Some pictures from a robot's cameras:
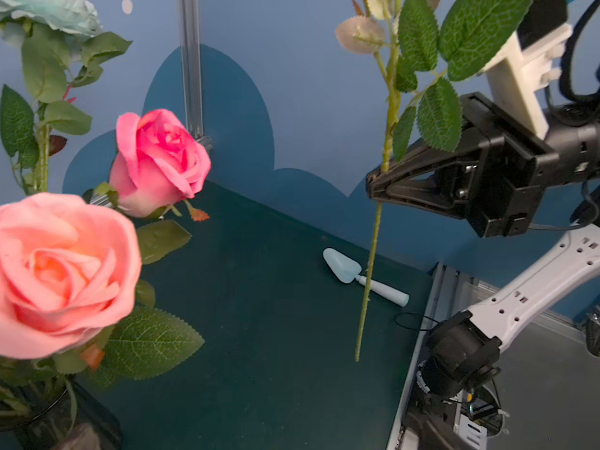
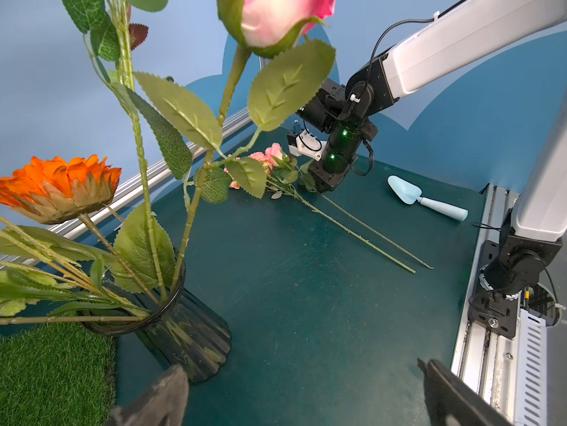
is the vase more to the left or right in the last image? left
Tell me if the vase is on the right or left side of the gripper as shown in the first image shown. left
